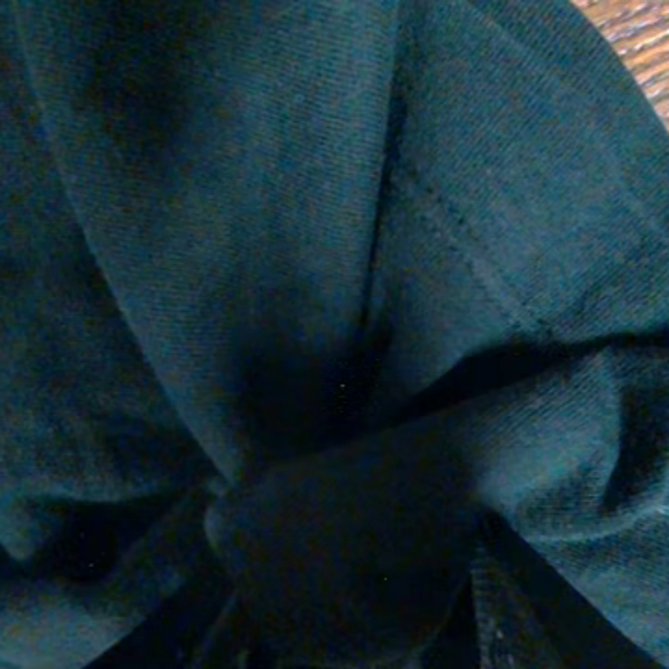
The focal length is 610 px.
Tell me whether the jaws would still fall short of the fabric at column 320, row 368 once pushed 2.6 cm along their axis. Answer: No
